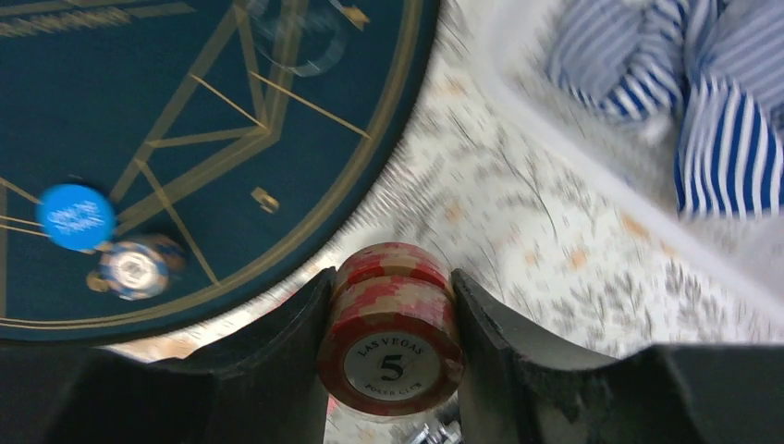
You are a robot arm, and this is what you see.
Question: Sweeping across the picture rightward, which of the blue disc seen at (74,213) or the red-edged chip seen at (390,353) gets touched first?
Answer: the blue disc

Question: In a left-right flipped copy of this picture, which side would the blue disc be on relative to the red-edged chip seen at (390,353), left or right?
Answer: right

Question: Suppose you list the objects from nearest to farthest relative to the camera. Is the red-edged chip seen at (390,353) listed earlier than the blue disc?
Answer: yes

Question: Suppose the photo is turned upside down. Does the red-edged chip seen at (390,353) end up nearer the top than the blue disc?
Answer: yes

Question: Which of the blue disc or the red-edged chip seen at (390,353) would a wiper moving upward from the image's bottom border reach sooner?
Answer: the red-edged chip

